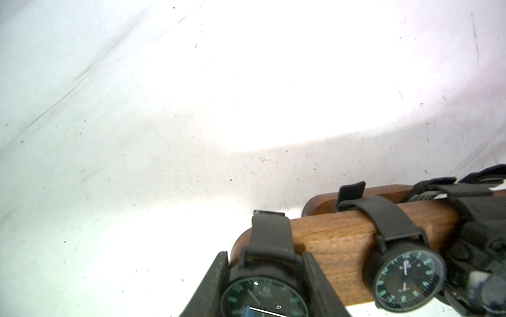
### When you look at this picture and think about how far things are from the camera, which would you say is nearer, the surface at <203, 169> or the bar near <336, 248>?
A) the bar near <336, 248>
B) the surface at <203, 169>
A

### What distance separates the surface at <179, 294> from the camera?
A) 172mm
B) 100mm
A

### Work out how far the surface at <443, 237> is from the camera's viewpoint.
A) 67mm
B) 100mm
B

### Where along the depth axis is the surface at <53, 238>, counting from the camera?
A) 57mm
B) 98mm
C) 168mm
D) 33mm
C

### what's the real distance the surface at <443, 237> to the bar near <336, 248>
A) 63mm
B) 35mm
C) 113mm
A

